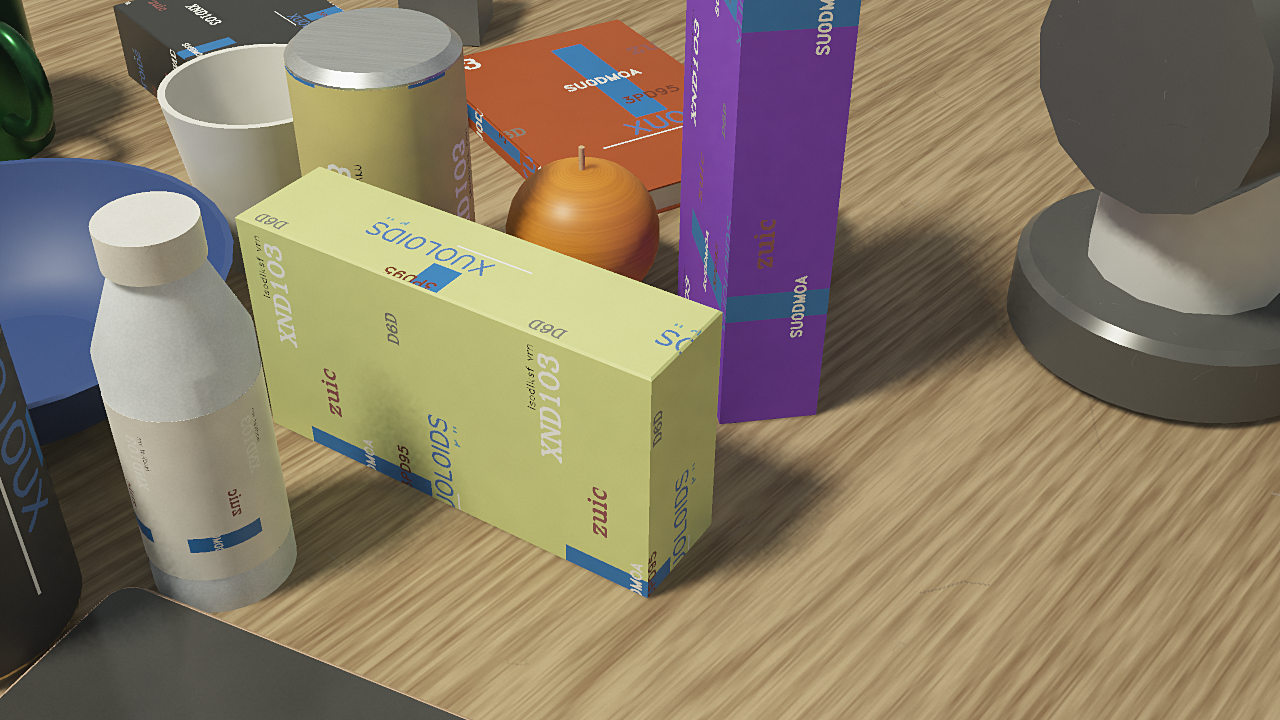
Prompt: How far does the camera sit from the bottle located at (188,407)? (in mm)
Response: approx. 406mm

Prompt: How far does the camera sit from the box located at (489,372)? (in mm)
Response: approx. 446mm

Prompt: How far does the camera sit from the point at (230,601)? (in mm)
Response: approx. 454mm

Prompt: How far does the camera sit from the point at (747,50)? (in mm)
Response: approx. 442mm

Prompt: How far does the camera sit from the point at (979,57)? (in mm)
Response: approx. 798mm

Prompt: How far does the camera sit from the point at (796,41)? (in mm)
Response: approx. 443mm

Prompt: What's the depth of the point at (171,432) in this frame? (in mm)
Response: approx. 410mm

